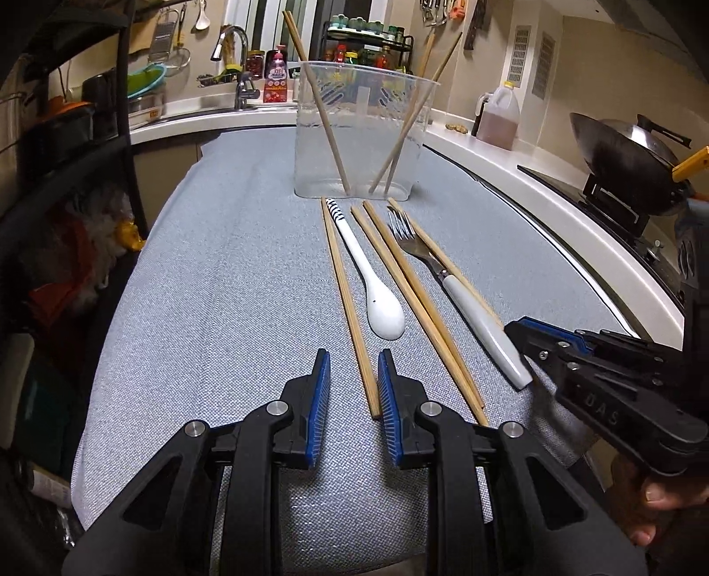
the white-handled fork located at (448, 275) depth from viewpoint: 0.202 metres.
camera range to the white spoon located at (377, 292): 0.170 metres.
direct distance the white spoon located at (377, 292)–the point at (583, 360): 0.125 metres.
